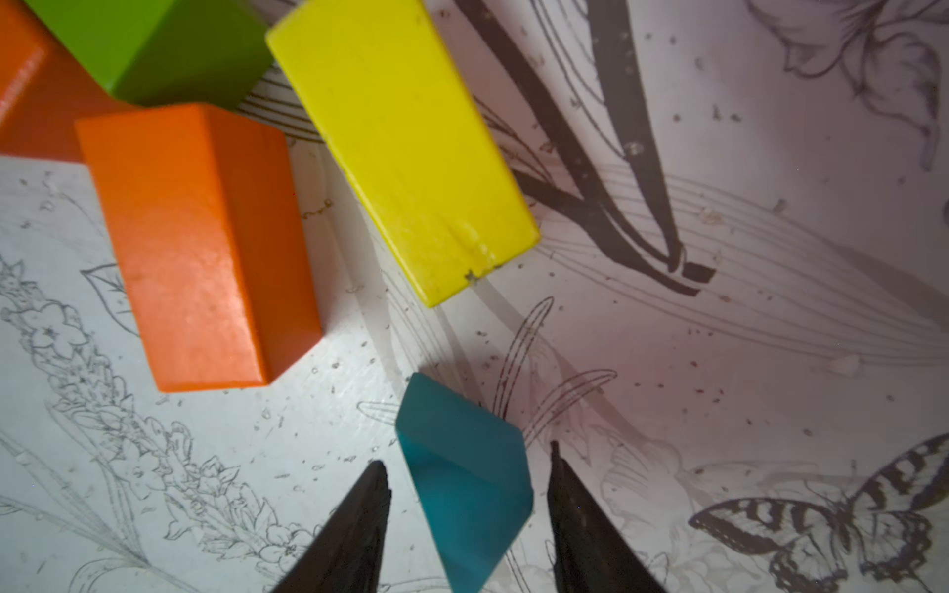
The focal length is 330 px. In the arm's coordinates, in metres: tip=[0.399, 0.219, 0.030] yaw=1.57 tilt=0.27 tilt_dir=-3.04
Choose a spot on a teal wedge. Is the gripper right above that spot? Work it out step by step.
Teal wedge: pixel (463, 492)
Going straight down, the gripper lands at: (467, 481)
Error right in the picture ≈ -0.001 m
Error up in the picture ≈ 0.005 m, ignoring height (the point only appears below the landing spot because of the viewpoint)
Picture right, in the arm's axes = (cos(yaw), sin(yaw)) = (cos(1.57), sin(1.57)) = (0.001, 1.000)
Picture up, in the arm's axes = (-sin(yaw), cos(yaw)) = (-1.000, 0.001)
Move = error right × picture right + error up × picture up = -0.001 × (0.001, 1.000) + 0.005 × (-1.000, 0.001) = (-0.005, -0.001) m
Goal = tip + move = (0.399, 0.219) + (-0.005, -0.001) = (0.394, 0.218) m
Distance to move = √((-0.005)² + (-0.001)²) = 0.005 m
Lined up (within 0.02 m)? 0.005 < 0.02, so yes
